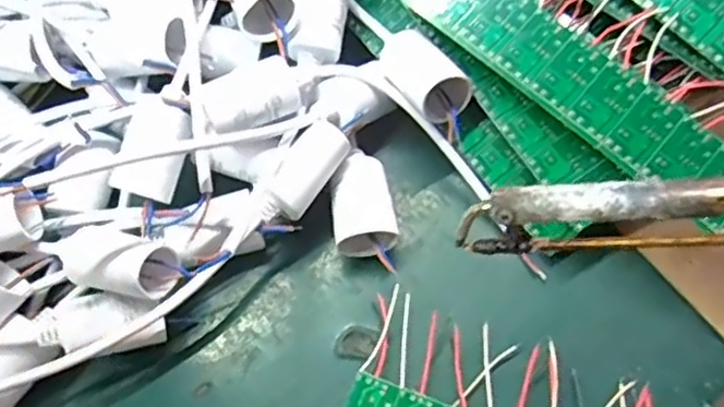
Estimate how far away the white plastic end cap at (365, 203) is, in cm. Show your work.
Edge pixels: (353, 148), (374, 256)
Actual size: about 5.4 cm
Size in pixels = sqrt((374 - 353)^2 + (256 - 148)^2) = 110 px
Focal length: about 700 px
Distance = focal length * actual size / size in pixels = 700 * 5.4 / 110 = 34.4 cm
